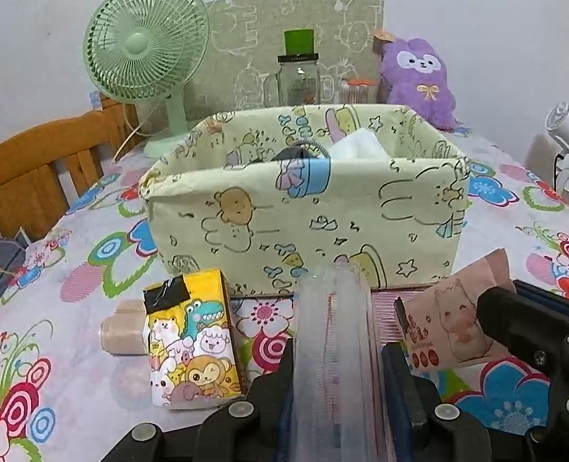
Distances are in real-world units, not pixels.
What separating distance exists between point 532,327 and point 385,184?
111mm

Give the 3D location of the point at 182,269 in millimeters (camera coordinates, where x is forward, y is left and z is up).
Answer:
(208, 69, -24)

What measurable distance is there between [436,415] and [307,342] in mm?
46

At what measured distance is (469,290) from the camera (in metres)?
0.109

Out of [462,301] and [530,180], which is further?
[530,180]

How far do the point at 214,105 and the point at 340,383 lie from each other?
27.68 inches

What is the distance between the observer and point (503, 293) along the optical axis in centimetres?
8.9

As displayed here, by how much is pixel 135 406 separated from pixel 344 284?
15.2 cm

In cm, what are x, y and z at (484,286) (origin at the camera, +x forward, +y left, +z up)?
(10.3, -7.4, -2.0)

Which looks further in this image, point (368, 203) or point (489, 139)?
point (489, 139)

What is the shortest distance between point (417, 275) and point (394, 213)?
0.170 feet

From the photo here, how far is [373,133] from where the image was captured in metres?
0.293

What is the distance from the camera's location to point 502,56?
22.44 inches

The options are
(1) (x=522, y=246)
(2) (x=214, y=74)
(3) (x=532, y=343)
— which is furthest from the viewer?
(2) (x=214, y=74)

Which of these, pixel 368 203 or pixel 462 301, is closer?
pixel 462 301

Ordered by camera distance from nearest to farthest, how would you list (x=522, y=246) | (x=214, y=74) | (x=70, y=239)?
(x=522, y=246), (x=70, y=239), (x=214, y=74)

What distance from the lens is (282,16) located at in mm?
575

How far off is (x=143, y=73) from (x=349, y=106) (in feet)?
1.142

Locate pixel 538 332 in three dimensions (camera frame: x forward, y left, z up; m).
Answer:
(0.069, -0.073, -0.028)

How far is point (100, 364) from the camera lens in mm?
191

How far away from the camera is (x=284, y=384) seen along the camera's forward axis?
8.7 centimetres

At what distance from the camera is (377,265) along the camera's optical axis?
0.198m

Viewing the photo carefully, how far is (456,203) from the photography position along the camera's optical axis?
170 mm
